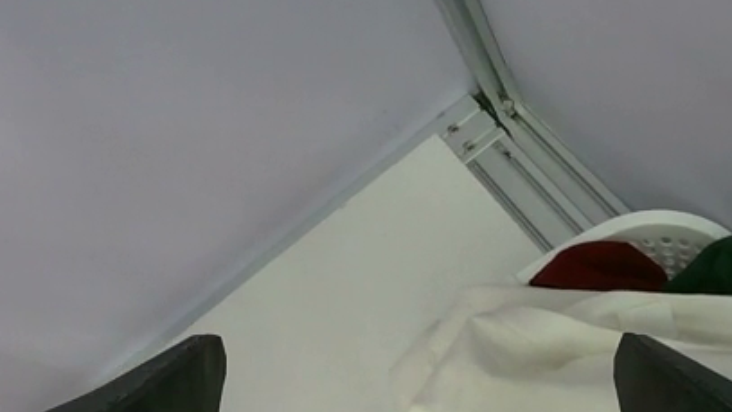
- The white basket located at [651, 229] closer than 19 centimetres to the fingertips?
- No
- Is the white garment located at [549, 380] still farther away than 20 centimetres along the line the tool tip is pointing?
- No
- How far does the white garment located at [549, 380] sit to either side of the jaws, in cm?
- Right by 7.1 centimetres
